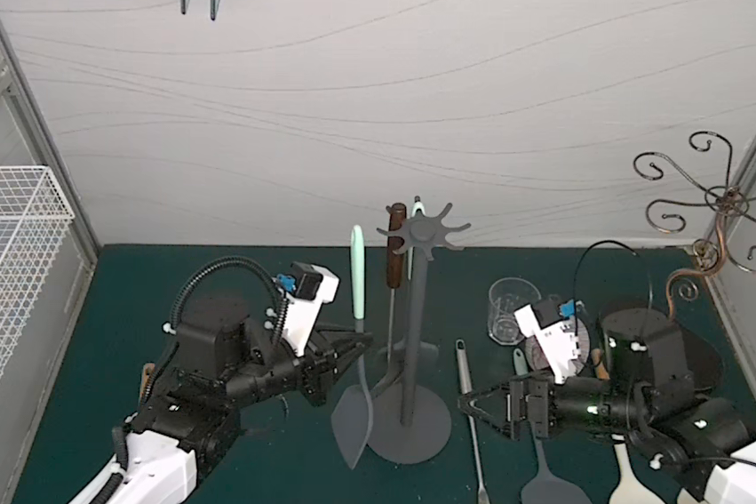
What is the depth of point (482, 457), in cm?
95.0
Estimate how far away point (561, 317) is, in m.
0.684
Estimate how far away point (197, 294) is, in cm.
58.9
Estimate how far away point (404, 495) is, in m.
0.921
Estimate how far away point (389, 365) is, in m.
0.886
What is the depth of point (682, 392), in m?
0.600
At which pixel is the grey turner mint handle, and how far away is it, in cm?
(548, 500), 89.9 cm
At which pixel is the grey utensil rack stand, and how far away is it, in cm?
(394, 412), 99.4 cm
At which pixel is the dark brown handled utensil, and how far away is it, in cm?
(395, 211), 70.8 cm
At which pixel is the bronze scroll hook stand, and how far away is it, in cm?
(734, 204), 85.3 cm
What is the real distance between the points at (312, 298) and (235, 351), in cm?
9.9
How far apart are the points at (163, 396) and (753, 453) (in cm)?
53.0
